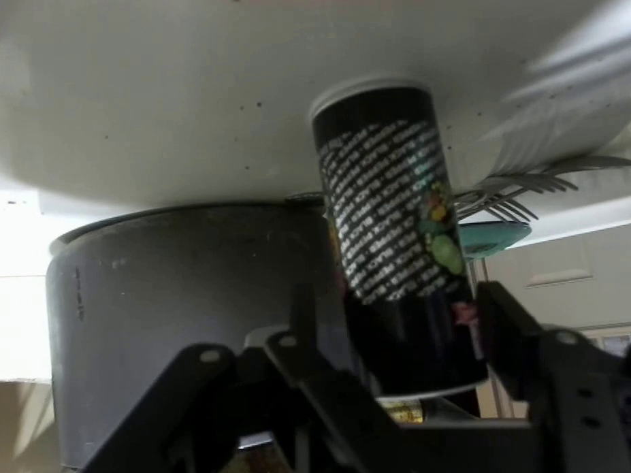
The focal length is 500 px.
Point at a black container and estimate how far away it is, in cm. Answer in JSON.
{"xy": [408, 298], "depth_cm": 14.2}
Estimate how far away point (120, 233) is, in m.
0.246
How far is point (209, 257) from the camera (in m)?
0.245
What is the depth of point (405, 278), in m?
0.143
